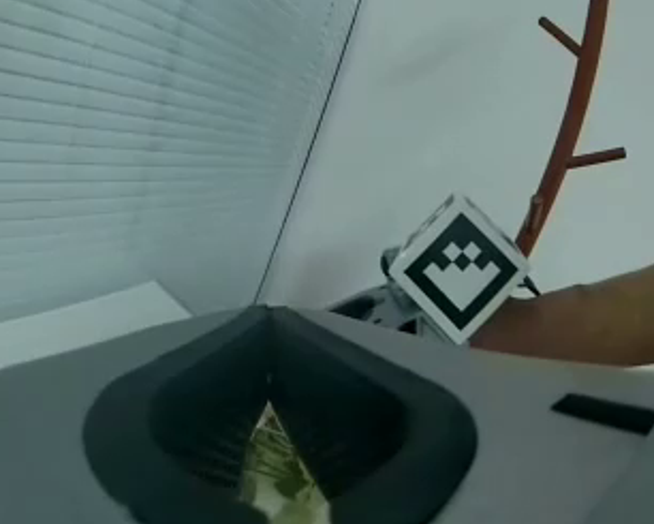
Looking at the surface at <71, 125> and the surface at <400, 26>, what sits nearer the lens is the surface at <71, 125>.
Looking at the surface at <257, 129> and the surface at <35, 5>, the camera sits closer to the surface at <35, 5>.
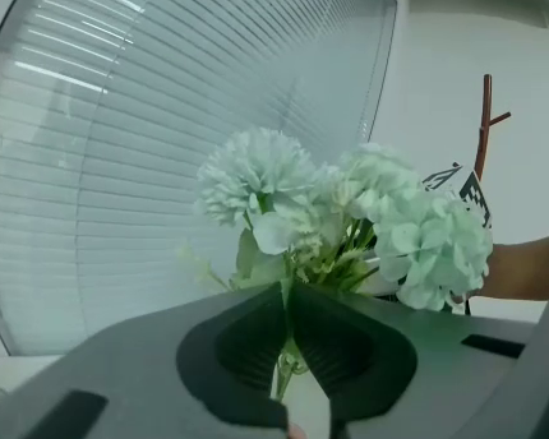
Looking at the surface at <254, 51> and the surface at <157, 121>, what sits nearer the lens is the surface at <157, 121>.
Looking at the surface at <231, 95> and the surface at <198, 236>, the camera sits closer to the surface at <231, 95>.
